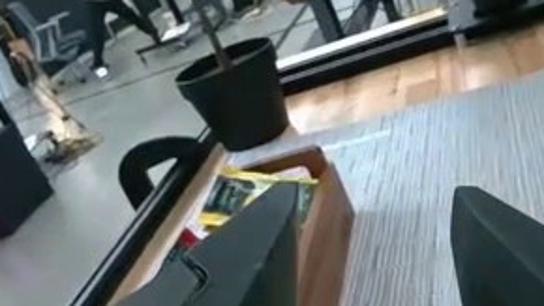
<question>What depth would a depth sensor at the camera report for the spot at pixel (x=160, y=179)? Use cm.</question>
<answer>About 71.9 centimetres.</answer>
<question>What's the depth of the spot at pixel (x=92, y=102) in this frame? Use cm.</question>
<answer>529.8 centimetres from the camera.</answer>
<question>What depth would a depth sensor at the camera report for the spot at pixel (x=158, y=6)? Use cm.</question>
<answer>Its depth is about 565.9 centimetres.</answer>
